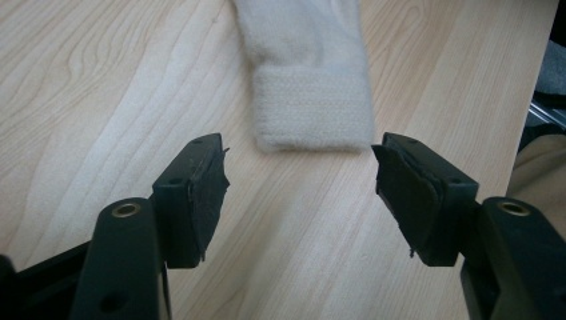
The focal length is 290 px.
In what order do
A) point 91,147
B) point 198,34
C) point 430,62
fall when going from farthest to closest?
1. point 430,62
2. point 198,34
3. point 91,147

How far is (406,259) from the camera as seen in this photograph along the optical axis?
172 mm

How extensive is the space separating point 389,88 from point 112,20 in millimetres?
191

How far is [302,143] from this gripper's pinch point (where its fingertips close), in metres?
0.058

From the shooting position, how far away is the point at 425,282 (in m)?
0.170

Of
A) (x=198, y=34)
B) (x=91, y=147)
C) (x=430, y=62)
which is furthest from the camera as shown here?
(x=430, y=62)

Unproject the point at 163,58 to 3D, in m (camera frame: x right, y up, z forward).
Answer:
(-0.076, 0.065, 0.184)

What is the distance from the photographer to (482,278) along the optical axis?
0.219 ft

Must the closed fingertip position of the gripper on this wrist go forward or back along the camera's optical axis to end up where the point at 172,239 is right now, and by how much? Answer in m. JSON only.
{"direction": "back", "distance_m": 0.030}

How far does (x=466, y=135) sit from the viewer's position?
20.8 cm

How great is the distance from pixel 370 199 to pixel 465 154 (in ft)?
0.272

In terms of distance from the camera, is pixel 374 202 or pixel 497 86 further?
pixel 497 86

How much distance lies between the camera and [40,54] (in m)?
0.171

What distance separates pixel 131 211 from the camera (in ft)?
0.240

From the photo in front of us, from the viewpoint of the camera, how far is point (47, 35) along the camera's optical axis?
0.573ft

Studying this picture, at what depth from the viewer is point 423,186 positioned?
0.265ft

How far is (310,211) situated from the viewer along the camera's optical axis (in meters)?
0.170

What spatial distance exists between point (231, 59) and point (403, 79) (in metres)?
0.125

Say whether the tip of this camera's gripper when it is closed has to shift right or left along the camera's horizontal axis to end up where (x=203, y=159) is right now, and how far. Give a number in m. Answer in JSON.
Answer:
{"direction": "left", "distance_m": 0.029}

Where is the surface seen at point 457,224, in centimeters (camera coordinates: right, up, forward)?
(4.6, -1.7, 7.6)

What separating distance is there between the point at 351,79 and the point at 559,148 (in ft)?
0.701

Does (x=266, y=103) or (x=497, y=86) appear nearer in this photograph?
(x=266, y=103)

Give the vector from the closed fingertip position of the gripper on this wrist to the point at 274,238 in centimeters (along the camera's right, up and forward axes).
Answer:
(-1.0, -4.8, 5.5)

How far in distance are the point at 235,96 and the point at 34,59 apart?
0.389ft

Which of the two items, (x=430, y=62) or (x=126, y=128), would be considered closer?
(x=126, y=128)

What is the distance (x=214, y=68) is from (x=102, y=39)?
0.234 feet

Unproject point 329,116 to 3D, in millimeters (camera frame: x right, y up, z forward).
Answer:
(27, 26, 172)
